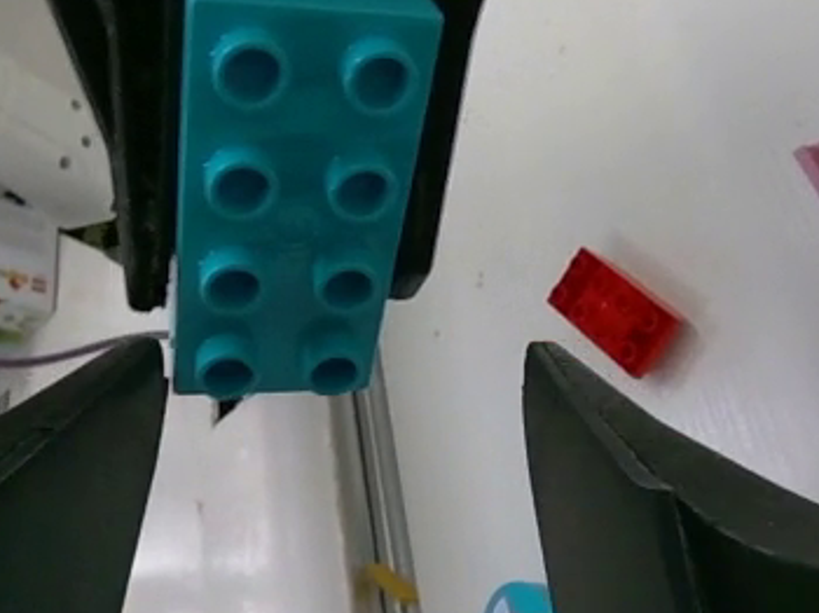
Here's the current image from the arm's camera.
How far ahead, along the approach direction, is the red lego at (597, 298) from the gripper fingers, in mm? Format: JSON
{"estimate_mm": 164}

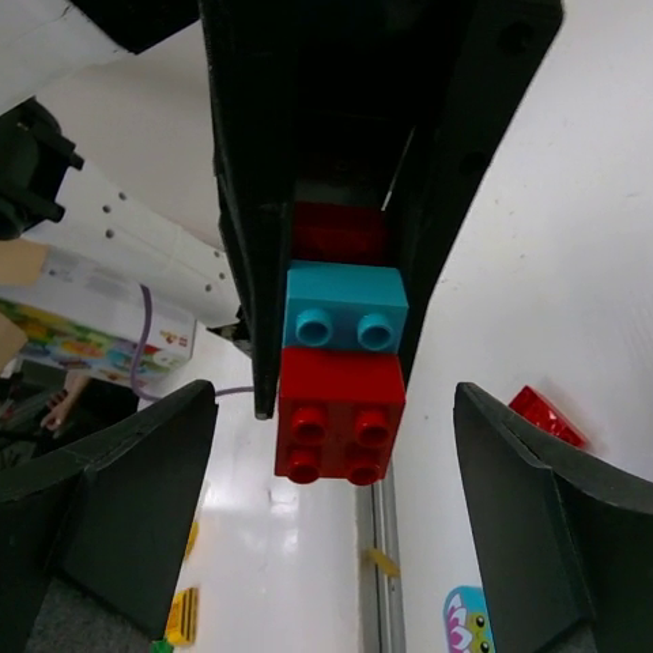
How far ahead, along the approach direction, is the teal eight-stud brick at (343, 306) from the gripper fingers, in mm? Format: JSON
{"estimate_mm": 10}

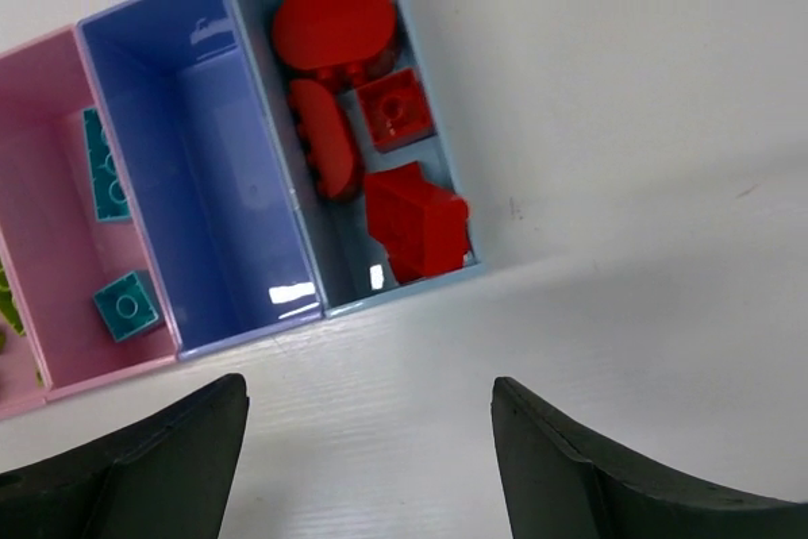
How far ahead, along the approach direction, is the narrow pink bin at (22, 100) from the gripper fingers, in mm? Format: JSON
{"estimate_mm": 197}

